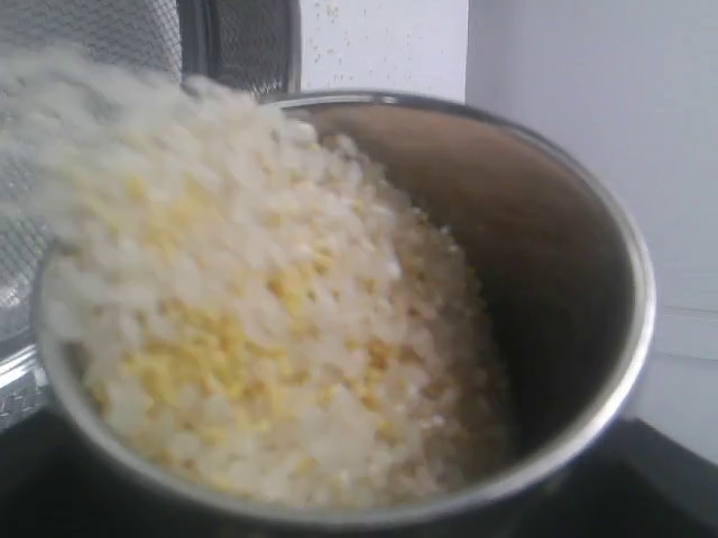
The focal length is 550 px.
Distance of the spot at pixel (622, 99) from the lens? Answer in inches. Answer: 28.4 in
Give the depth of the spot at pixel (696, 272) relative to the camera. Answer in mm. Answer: 727 mm
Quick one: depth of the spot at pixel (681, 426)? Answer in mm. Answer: 754 mm
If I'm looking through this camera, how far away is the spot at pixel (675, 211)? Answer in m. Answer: 0.723 m
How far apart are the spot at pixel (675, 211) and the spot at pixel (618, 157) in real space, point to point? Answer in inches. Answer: 3.9 in
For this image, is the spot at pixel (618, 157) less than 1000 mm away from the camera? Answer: Yes
